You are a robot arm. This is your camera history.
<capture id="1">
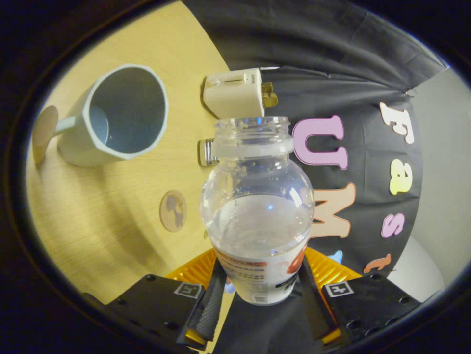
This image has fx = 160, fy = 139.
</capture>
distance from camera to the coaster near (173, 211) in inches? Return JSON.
{"value_in": 10.4}
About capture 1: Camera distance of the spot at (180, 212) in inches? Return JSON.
{"value_in": 11.4}
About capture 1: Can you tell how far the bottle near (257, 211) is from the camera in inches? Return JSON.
{"value_in": 2.9}
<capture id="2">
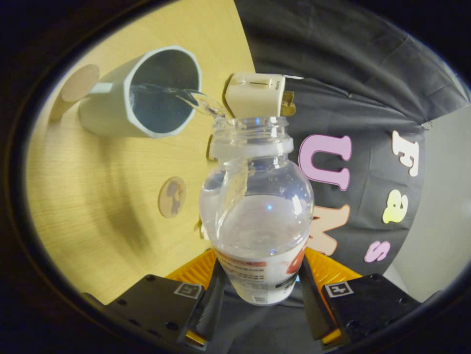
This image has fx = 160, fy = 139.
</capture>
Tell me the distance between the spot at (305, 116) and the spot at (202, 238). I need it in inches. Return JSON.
{"value_in": 32.3}
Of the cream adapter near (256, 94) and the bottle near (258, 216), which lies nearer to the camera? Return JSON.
{"value": "bottle"}
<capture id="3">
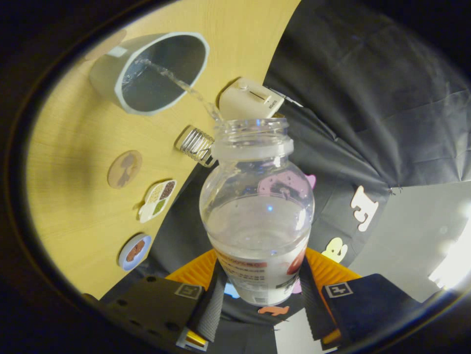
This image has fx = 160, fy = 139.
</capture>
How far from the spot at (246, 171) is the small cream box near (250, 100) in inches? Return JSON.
{"value_in": 14.6}
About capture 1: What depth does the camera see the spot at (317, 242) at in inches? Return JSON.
{"value_in": 28.4}
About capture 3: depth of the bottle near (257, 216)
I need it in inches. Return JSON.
{"value_in": 2.9}
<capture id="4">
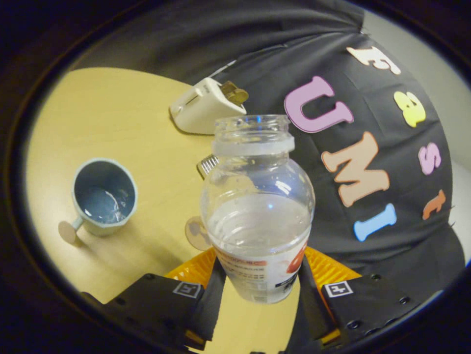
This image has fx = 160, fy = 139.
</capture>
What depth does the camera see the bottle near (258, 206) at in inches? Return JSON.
{"value_in": 2.9}
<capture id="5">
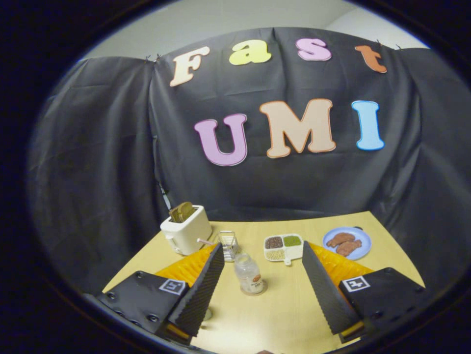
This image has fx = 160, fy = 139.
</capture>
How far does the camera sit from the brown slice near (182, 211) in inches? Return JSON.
{"value_in": 24.9}
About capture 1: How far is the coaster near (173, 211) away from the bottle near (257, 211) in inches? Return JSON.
{"value_in": 9.1}
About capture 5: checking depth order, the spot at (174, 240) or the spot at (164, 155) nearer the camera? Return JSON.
{"value": "spot at (174, 240)"}
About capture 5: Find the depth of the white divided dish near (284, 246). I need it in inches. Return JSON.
{"value_in": 20.9}
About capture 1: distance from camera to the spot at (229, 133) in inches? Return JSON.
{"value_in": 3.0}
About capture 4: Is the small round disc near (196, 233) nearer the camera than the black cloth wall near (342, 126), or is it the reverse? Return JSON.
{"value": "small round disc"}
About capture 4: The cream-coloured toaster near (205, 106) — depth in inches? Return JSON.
{"value_in": 14.5}
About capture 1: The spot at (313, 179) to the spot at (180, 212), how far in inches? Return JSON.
{"value_in": 26.0}
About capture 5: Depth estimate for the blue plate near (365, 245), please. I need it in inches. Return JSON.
{"value_in": 15.4}
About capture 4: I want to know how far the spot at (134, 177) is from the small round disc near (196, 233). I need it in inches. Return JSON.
{"value_in": 6.7}
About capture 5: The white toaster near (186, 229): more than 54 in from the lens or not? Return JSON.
{"value": false}
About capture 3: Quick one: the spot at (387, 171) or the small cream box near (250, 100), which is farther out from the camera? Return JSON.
{"value": "spot at (387, 171)"}
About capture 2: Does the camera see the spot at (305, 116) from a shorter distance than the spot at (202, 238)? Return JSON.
{"value": false}
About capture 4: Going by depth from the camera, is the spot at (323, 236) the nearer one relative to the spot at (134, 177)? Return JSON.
{"value": false}
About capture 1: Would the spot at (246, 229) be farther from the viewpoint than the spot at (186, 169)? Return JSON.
{"value": false}
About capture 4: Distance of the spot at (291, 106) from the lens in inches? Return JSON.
{"value_in": 26.9}
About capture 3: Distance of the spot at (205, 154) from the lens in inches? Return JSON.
{"value_in": 16.6}
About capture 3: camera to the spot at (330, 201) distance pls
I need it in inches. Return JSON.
{"value_in": 33.1}
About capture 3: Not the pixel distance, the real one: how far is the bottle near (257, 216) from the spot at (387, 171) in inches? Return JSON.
{"value_in": 53.1}
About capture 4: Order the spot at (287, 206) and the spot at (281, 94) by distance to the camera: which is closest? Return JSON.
{"value": "spot at (287, 206)"}
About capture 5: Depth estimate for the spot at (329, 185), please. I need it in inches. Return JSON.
{"value_in": 28.0}
